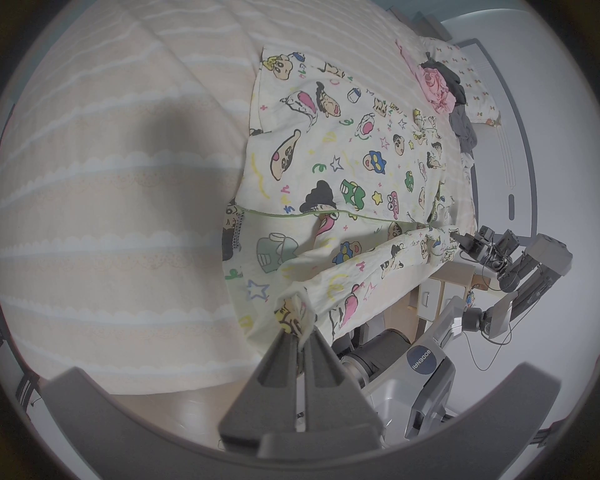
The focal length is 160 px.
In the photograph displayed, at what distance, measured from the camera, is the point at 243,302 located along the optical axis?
162 millimetres

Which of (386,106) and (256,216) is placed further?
(386,106)

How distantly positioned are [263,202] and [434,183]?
43.7cm

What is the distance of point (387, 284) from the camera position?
278mm

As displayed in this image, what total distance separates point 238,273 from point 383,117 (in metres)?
0.357

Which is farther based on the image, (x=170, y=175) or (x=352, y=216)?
(x=352, y=216)

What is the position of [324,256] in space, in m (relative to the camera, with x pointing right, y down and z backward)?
(0.029, 0.019, -0.188)

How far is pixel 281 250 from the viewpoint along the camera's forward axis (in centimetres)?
17.6

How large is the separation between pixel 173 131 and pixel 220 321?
0.201m

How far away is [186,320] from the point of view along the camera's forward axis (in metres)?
0.137

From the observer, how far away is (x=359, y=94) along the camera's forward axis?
0.683 ft

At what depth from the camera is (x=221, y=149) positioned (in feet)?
0.456

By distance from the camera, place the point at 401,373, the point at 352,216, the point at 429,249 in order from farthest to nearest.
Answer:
the point at 429,249 → the point at 401,373 → the point at 352,216

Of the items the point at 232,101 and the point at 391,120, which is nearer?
the point at 232,101

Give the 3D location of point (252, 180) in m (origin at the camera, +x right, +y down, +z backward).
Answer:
(-0.041, -0.052, -0.132)

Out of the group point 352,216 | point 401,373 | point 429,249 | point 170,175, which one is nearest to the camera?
point 170,175

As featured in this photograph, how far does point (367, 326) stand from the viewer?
0.536 meters

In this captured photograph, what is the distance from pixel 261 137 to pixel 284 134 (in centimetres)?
2.2

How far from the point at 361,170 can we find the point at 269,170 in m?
0.154

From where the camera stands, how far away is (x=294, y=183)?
16.4cm

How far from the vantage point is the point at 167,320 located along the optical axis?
128 millimetres

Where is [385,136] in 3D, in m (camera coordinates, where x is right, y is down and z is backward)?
(0.159, -0.192, -0.246)

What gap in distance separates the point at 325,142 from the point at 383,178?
12.9 centimetres
